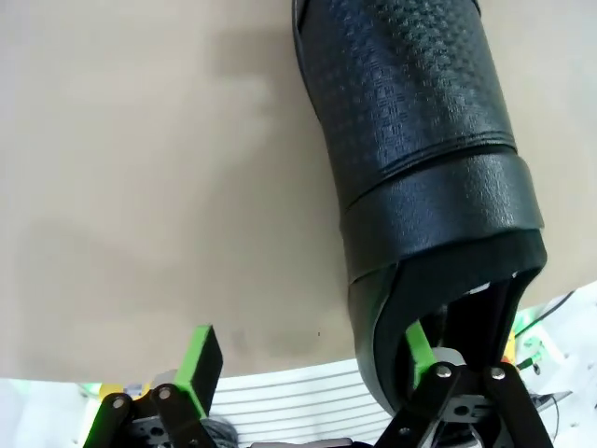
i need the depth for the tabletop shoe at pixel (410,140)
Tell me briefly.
Approximately 0.098 meters.

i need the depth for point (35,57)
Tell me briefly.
Approximately 0.121 meters.

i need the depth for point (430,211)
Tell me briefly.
Approximately 0.093 meters.

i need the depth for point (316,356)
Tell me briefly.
Approximately 0.225 meters.

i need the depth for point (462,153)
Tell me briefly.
Approximately 0.092 meters.

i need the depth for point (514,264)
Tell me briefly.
Approximately 0.087 meters.

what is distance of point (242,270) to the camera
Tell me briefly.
Close to 0.188 meters.

